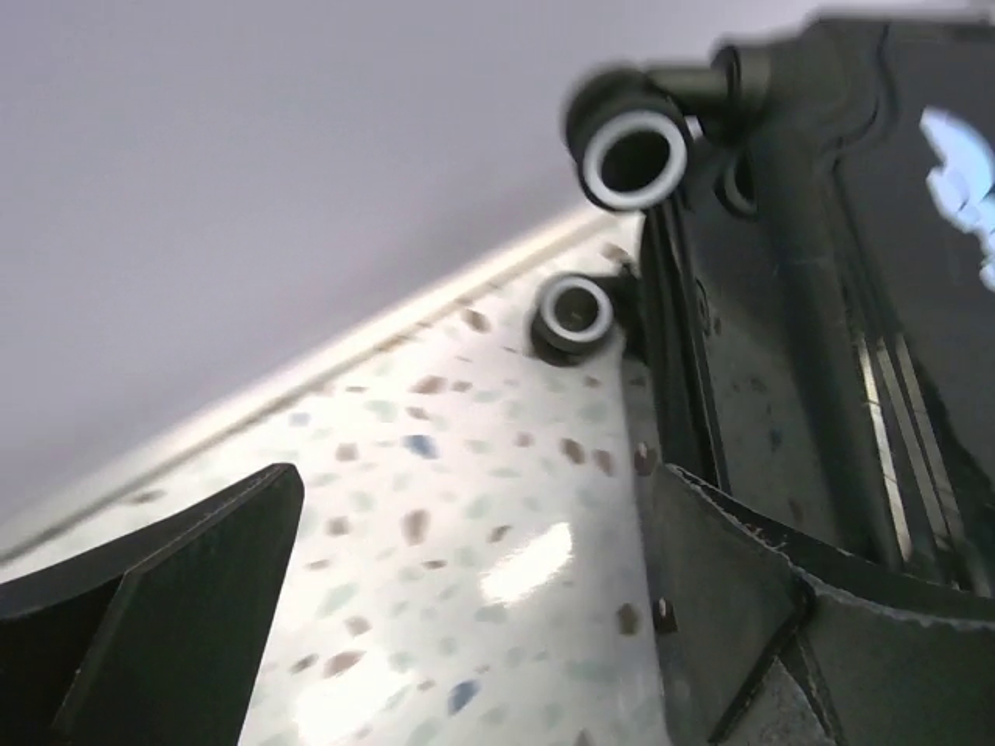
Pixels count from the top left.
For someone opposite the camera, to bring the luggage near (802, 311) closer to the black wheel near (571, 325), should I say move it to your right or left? Right.
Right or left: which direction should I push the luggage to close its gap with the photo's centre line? Left.
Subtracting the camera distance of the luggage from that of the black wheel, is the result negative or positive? Positive.
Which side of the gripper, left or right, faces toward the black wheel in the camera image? Right.
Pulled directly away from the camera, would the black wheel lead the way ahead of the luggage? Yes.
